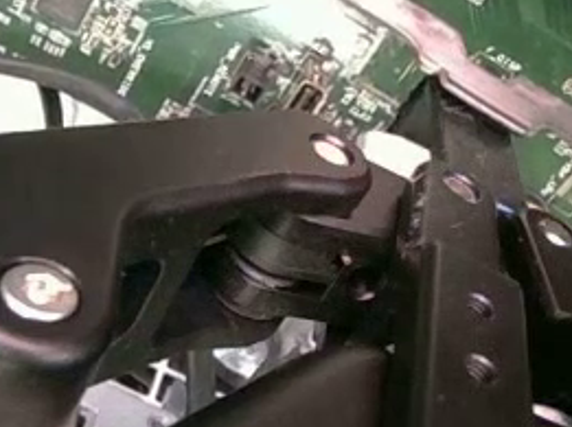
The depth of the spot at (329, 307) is 11.5 cm.
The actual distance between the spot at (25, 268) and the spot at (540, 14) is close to 15.1 cm.
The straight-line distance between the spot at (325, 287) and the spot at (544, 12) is 11.0 cm.
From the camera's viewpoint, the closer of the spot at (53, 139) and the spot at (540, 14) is the spot at (53, 139).
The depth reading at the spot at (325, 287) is 11.5 cm.
